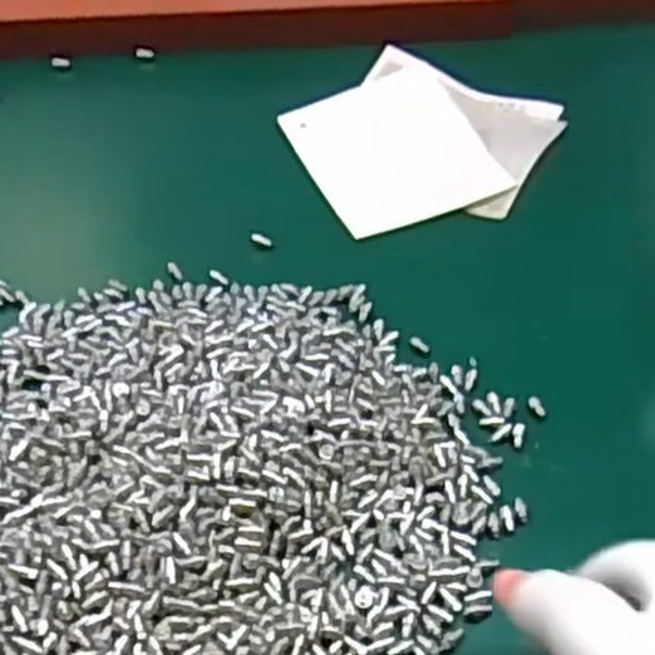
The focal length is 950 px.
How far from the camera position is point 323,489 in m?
0.351

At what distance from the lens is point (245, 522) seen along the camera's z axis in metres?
0.335

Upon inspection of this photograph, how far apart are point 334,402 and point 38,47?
0.345 m

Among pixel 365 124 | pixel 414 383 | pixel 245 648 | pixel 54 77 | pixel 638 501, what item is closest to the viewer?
pixel 245 648

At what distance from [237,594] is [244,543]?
1.9 cm

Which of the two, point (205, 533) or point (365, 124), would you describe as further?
point (365, 124)

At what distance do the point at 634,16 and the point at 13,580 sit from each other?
0.554 metres

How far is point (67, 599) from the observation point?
317 mm

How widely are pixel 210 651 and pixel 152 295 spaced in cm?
18.7

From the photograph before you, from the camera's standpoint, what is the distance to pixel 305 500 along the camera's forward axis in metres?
0.348

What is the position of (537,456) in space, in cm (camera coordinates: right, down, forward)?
(8.3, 5.1, 37.3)

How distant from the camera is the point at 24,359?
412mm

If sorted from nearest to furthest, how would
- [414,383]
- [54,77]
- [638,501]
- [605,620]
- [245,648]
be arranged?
[605,620] → [245,648] → [414,383] → [638,501] → [54,77]

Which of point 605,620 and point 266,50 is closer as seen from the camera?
point 605,620

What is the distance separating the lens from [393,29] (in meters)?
0.623

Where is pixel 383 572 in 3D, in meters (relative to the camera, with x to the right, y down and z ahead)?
(0.020, 0.087, 0.331)

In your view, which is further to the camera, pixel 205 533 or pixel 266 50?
pixel 266 50

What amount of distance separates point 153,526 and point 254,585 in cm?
4.2

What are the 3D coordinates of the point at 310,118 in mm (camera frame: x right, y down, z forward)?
(-9, -112, 545)

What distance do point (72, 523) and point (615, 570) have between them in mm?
187

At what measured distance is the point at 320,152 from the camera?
527 mm

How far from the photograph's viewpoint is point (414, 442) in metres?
0.368

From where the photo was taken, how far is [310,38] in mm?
613
